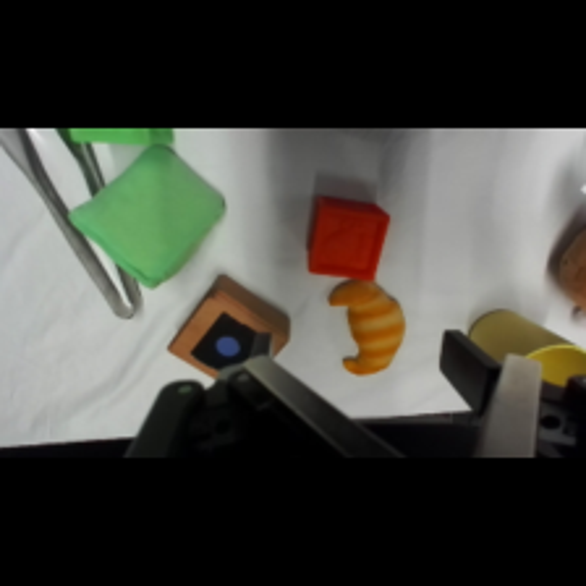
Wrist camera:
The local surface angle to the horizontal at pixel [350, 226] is 5°.
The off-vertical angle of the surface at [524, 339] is 1°.
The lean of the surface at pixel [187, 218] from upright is 49°.
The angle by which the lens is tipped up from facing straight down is 23°.
